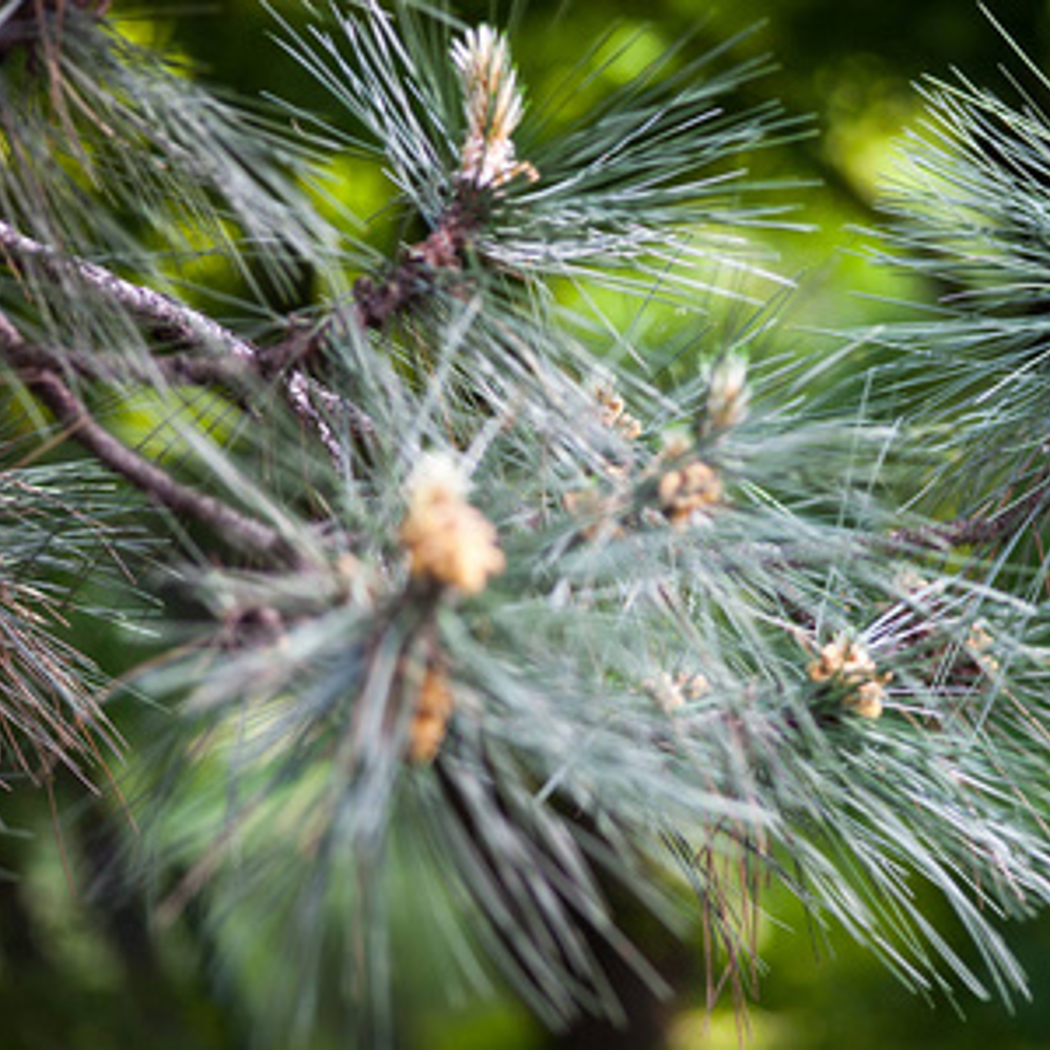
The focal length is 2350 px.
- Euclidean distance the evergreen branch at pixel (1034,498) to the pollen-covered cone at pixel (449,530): 9.3 inches
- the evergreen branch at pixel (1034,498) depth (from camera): 26.2 inches
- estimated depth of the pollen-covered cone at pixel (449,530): 18.7 inches
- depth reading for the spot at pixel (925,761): 23.7 inches
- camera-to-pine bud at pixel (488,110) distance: 23.7 inches
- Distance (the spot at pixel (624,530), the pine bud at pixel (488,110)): 5.2 inches
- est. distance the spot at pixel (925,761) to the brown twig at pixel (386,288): 7.1 inches
